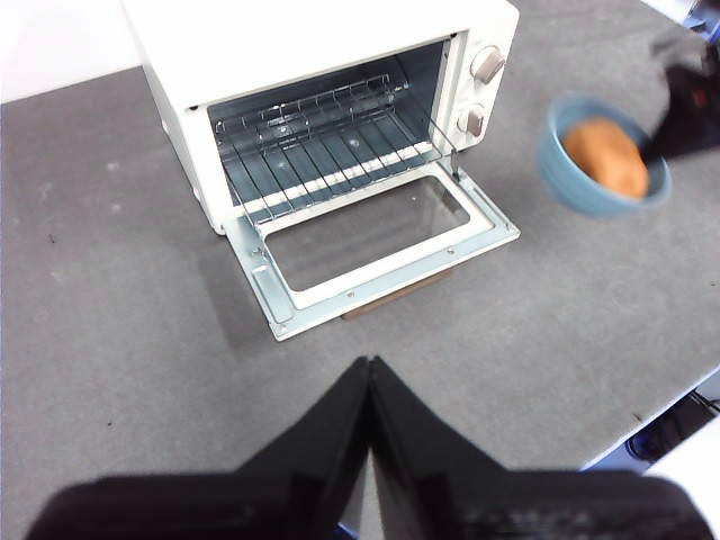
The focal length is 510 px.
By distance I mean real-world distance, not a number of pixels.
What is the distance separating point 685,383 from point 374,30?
18.40 inches

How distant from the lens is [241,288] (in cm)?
56.1

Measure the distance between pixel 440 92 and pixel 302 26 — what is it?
171 mm

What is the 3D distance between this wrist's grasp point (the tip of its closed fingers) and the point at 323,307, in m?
0.377

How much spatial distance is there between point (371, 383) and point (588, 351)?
486mm

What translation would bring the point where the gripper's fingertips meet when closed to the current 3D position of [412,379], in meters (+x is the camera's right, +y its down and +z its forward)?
(0.043, 0.079, 0.387)

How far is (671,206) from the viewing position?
2.154 feet

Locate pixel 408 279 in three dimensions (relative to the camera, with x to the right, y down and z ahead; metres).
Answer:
(0.041, 0.009, 0.524)

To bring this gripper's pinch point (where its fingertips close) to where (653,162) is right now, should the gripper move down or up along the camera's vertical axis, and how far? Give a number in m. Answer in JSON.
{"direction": "up", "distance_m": 0.125}

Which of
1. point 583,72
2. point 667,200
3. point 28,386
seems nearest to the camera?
point 28,386

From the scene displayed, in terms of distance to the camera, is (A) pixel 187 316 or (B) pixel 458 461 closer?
(B) pixel 458 461

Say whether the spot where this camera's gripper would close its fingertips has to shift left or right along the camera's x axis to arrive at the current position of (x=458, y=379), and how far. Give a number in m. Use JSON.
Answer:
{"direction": "right", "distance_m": 0.089}

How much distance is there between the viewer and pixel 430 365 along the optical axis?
0.520m

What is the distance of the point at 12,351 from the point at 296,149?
0.374 metres

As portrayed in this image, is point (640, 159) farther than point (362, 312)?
No

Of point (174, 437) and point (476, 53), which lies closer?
point (174, 437)

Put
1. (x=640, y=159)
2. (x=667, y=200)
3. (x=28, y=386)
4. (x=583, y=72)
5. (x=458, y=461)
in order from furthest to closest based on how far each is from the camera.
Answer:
1. (x=583, y=72)
2. (x=667, y=200)
3. (x=28, y=386)
4. (x=640, y=159)
5. (x=458, y=461)

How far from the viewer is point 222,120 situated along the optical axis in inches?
24.91

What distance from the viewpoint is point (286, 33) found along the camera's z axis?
479mm

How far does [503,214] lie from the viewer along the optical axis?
579 millimetres

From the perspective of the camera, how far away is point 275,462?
81mm

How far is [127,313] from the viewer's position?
1.761 ft

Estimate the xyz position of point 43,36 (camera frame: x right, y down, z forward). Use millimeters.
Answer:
(-428, -309, 672)

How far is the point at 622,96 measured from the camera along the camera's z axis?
0.774 metres

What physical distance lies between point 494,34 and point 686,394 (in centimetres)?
41.4

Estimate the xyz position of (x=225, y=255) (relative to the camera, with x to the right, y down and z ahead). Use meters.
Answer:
(-0.163, -0.017, 0.583)

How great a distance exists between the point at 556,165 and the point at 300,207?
26.9 centimetres
